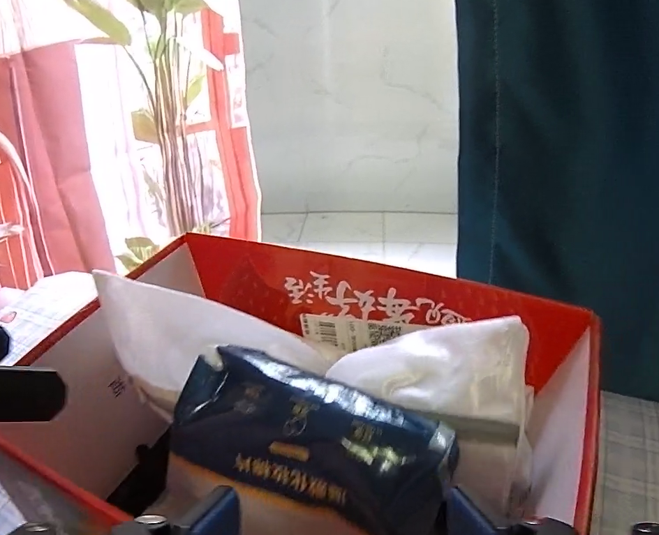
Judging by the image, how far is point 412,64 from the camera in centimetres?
181.9

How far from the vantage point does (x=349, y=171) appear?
203.5 centimetres

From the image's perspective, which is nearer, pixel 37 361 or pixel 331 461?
pixel 331 461

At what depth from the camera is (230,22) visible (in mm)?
911

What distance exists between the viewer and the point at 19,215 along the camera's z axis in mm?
606

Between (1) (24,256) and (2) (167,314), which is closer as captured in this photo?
(2) (167,314)

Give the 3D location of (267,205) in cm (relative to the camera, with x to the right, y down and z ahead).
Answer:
(-25.1, -25.9, 213.5)

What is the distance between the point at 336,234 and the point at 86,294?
1.377m

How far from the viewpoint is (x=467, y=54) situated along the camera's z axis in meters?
0.367

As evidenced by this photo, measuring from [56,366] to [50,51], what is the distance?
512mm

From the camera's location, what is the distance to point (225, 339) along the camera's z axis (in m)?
0.292

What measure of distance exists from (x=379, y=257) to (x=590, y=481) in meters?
1.574

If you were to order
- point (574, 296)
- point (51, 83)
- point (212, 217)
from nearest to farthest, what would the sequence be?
1. point (574, 296)
2. point (51, 83)
3. point (212, 217)

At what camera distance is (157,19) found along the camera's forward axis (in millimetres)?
754

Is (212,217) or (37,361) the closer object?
(37,361)

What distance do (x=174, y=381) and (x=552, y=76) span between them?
336 millimetres

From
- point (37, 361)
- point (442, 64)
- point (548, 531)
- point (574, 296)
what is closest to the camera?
point (548, 531)

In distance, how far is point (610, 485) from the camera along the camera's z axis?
32.1 centimetres

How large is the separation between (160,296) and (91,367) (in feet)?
0.268

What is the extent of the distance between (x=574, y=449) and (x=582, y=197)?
0.776 feet

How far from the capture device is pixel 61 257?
69.1 cm

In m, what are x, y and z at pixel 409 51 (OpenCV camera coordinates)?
(0.281, -0.808, 1.798)

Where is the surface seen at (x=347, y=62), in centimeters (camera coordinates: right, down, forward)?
(6.1, -76.9, 184.1)
